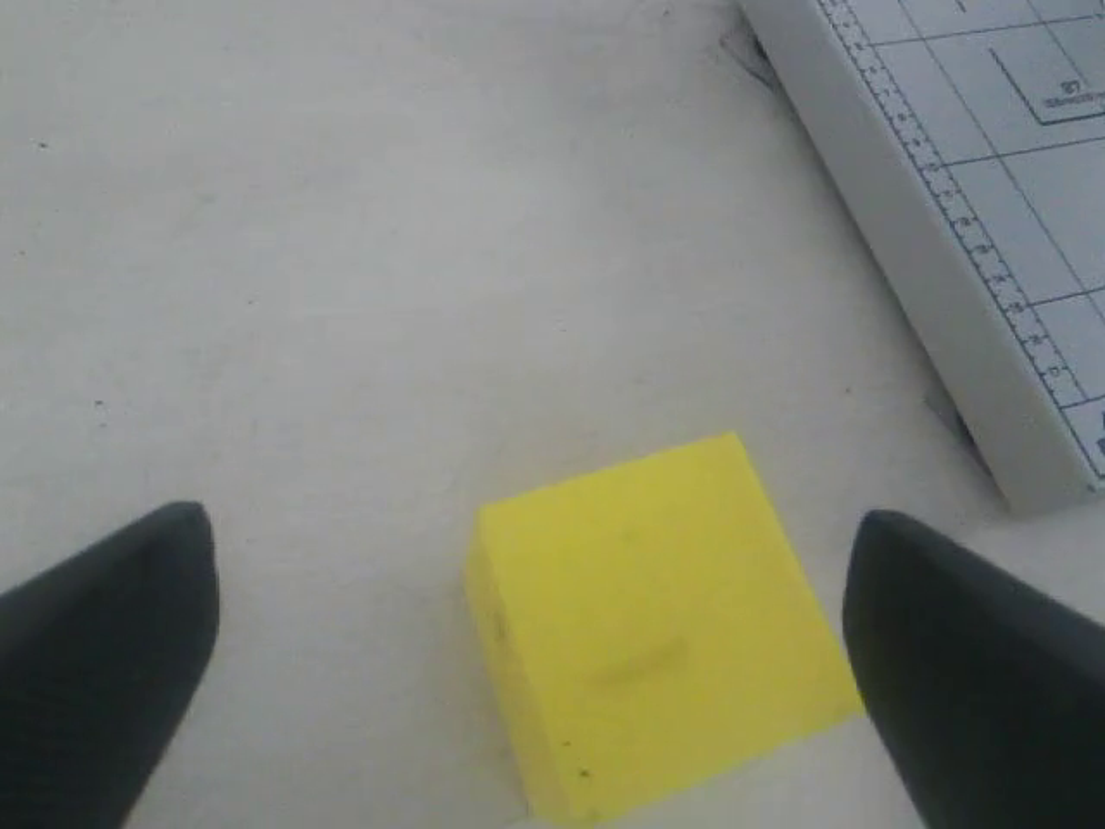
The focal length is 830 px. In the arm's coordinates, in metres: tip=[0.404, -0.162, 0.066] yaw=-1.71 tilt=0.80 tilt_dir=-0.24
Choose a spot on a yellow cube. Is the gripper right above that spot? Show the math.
Yellow cube: pixel (662, 648)
Spot straight below the gripper: (507, 620)
Offset right in the image ≈ 0.030 m
Offset up in the image ≈ -0.005 m
Image right, in the arm's axes = (cos(yaw), sin(yaw)) = (cos(-1.71), sin(-1.71)) = (-0.139, -0.990)
Image up, in the arm's axes = (-sin(yaw), cos(yaw)) = (0.990, -0.139)
Move = offset right * image right + offset up * image up = 0.030 * (-0.139, -0.990) + (-0.005) * (0.990, -0.139) = (-0.009, -0.029) m
Target = tip + move = (0.404, -0.162) + (-0.009, -0.029) = (0.395, -0.191) m
Distance to move = sqrt((-0.009)^2 + (-0.029)^2) = 0.030 m
Lined up (within 0.02 m)? 0.030 >= 0.02, so no
